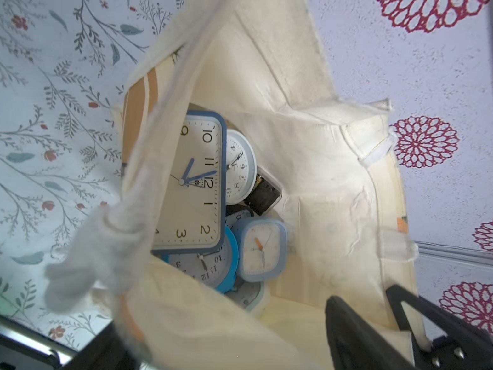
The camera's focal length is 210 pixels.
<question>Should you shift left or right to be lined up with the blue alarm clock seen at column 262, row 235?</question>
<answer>Right!</answer>
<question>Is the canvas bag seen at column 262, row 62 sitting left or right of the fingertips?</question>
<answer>Right, I think.</answer>
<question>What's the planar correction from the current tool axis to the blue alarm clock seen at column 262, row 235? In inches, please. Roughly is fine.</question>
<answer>The alignment correction needed for the blue alarm clock seen at column 262, row 235 in the gripper frame is 1 inch to the right and 4 inches down.</answer>
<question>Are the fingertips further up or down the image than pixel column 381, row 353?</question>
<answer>In the image, the fingertips appear further up.</answer>
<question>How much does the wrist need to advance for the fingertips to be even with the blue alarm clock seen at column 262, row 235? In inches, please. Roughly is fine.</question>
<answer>7 inches more.</answer>
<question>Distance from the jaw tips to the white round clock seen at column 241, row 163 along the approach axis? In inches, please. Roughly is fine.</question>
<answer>Around 8 inches to go.</answer>
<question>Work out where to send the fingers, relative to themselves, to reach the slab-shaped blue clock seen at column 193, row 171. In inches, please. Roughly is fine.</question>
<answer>Head 2 inches to the left, 0 inches up and 5 inches forward.</answer>
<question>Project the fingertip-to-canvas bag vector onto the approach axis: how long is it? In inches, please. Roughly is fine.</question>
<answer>About 5 inches.</answer>
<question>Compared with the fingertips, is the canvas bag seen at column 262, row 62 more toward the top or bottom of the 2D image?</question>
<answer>The canvas bag seen at column 262, row 62 is nearer the top of the 2D image than the fingertips.</answer>
